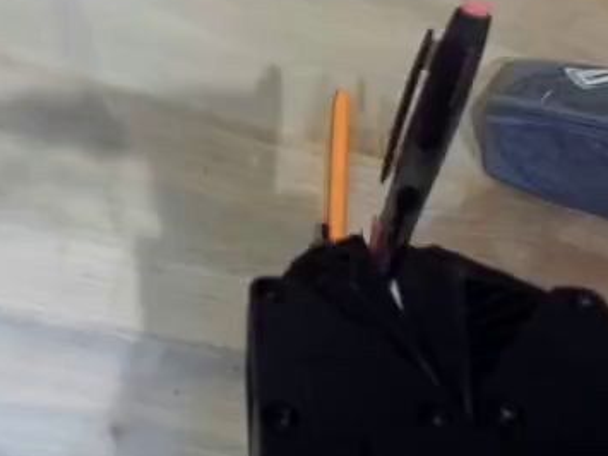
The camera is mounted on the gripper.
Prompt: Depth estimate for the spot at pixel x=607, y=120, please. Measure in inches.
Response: Estimated at 13.8 in.

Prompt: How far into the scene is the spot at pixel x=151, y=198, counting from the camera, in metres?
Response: Roughly 0.366 m from the viewpoint.

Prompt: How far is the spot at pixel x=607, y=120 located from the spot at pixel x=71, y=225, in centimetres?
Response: Best guess: 30.3 cm.

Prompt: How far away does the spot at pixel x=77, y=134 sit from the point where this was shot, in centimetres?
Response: Approximately 34.9 cm.

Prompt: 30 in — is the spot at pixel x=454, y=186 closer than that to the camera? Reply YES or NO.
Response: YES

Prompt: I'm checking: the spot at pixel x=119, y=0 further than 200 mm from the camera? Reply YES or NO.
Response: YES

